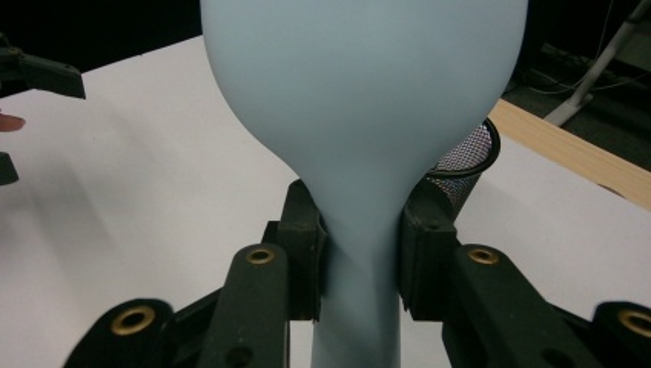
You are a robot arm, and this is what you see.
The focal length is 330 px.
Prompt: Which is more close to camera, point column 578, row 57 or point column 501, row 82?
Response: point column 501, row 82

Prompt: Need the closer of point column 616, row 287 and point column 315, row 86 to the camera.
Response: point column 315, row 86

Prompt: Give me the range from the camera to point column 570, row 120. (in centimetres) Leave out the unit.
Response: 142.7

Prompt: Of point column 541, row 109 and point column 26, row 351, which one is farther from the camera?
Response: point column 541, row 109

Prompt: What's the as-the-crow-flies distance from point column 578, row 57 to point column 616, row 287? (in centimetres) Leave out the unit.
Response: 181.9

Prompt: How far does point column 26, row 351 sit from point column 541, row 109? (in centimetres) Leave out the unit.
Response: 174.0

Prompt: From point column 315, row 86, how far is point column 570, row 120? (in centimetres) Leave out the unit.
Response: 174.1

